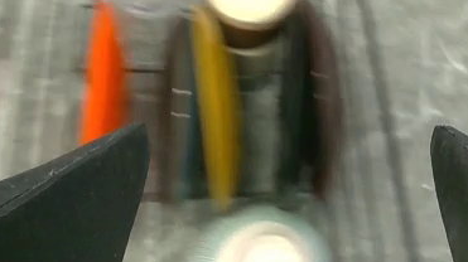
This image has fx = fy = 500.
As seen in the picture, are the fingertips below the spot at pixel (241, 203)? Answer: No.
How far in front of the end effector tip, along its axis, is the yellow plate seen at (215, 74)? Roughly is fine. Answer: About 11 centimetres.
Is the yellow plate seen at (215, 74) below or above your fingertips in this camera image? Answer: In the camera image, the yellow plate seen at (215, 74) is above the fingertips.
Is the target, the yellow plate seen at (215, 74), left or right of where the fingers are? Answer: Left for the yellow plate seen at (215, 74).
